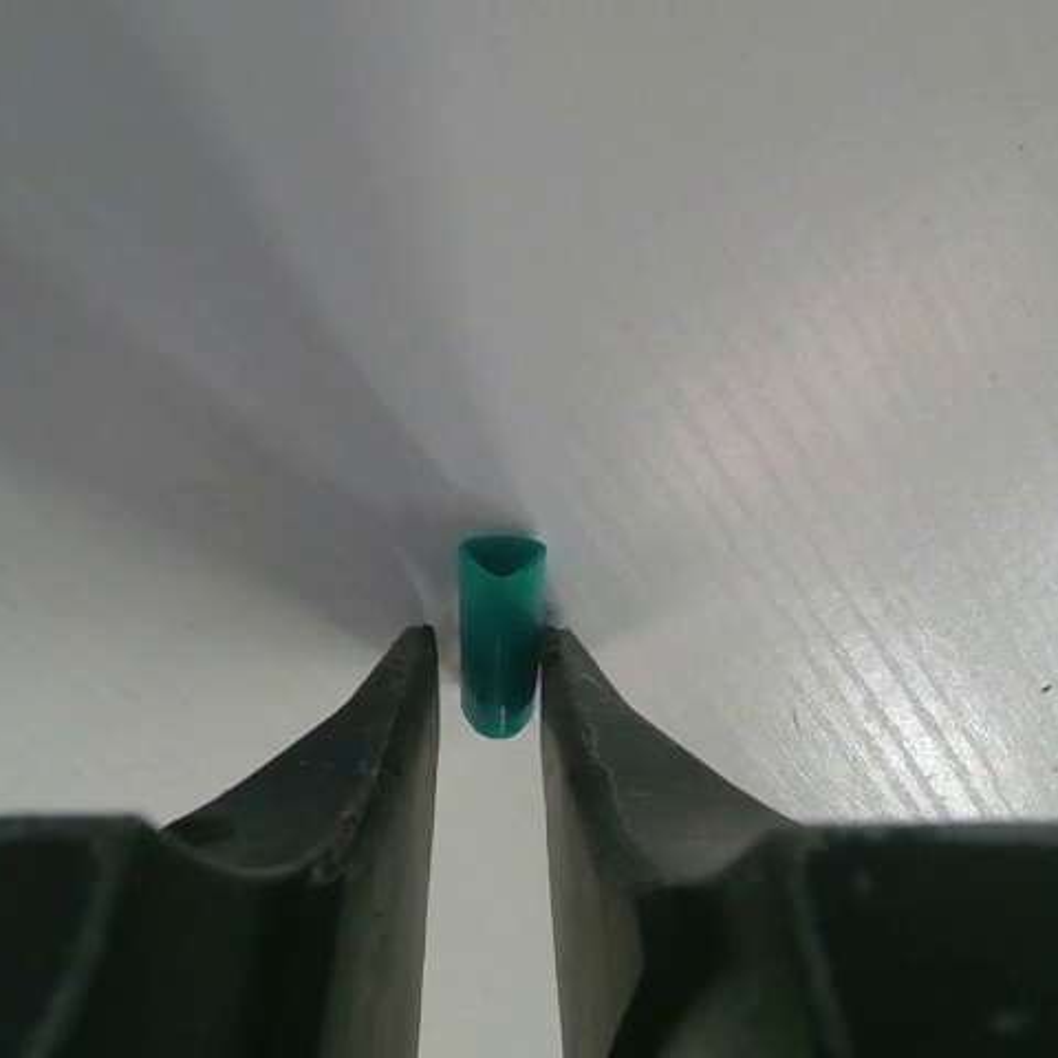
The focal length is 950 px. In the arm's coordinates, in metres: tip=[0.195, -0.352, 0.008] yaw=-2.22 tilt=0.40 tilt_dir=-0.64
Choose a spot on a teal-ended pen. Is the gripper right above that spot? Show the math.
Teal-ended pen: at (503, 560)
Going straight down, the gripper lands at: (488, 645)
Error right in the picture ≈ 0.002 m
Error up in the picture ≈ 0.018 m
Picture right, in the arm's axes = (cos(yaw), sin(yaw)) = (cos(-2.22), sin(-2.22)) = (-0.605, -0.797)
Picture up, in the arm's axes = (-sin(yaw), cos(yaw)) = (0.797, -0.605)
Move = error right × picture right + error up × picture up = 0.002 × (-0.605, -0.797) + 0.018 × (0.797, -0.605) = (0.013, -0.012) m
Target = tip + move = (0.195, -0.352) + (0.013, -0.012) = (0.208, -0.364) m
Length of the move = √(0.013² + (-0.012)²) = 0.018 m
Lined up (within 0.02 m)? 0.018 < 0.02, so yes
